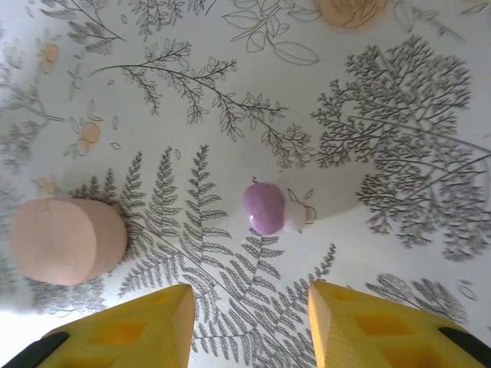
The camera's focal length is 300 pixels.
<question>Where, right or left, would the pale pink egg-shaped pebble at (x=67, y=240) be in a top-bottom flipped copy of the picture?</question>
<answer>left</answer>
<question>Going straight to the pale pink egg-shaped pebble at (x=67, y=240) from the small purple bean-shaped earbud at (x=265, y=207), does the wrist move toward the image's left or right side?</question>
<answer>left</answer>
